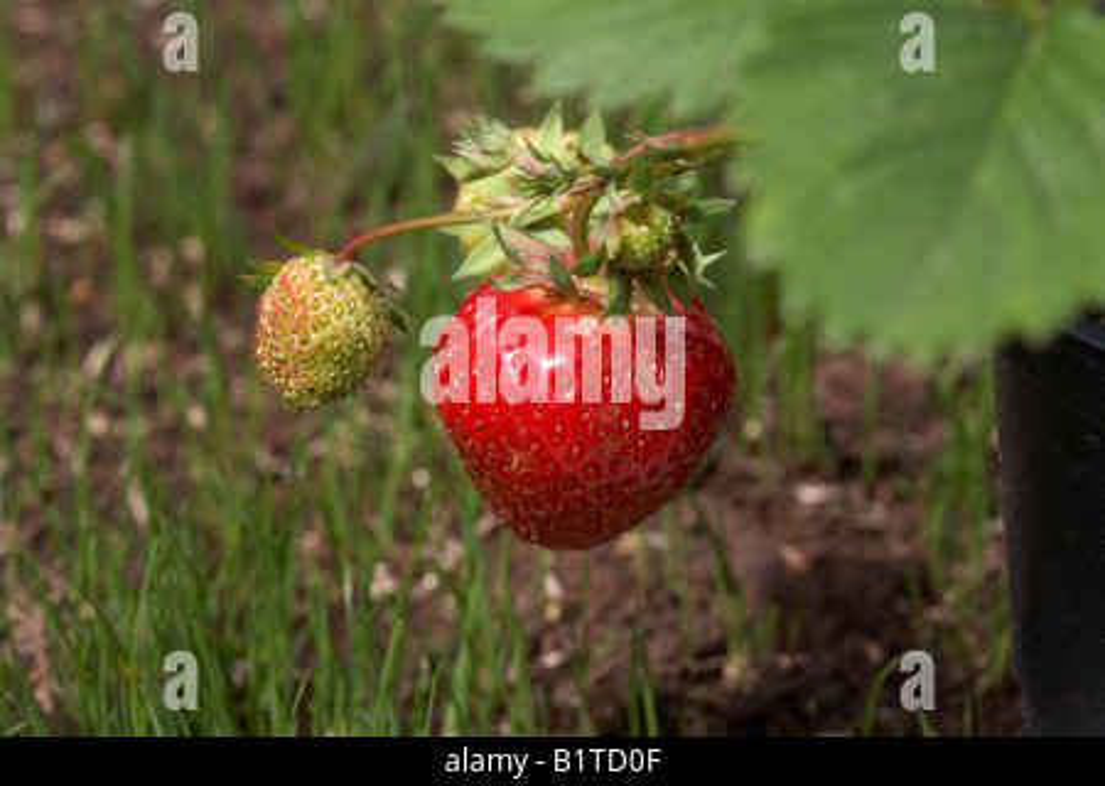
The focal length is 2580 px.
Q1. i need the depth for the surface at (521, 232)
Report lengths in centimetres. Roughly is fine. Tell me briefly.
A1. I'd say 33 centimetres.

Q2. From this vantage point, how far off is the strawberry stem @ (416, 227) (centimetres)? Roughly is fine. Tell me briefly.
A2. Its depth is about 32 centimetres.

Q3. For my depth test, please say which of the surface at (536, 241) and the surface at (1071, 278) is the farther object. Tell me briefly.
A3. It's the surface at (536, 241).

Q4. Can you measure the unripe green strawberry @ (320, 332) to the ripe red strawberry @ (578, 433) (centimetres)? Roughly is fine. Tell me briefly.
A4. Straight line: 4 centimetres.

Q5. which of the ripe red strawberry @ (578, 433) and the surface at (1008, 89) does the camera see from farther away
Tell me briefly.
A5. The more distant is the ripe red strawberry @ (578, 433).

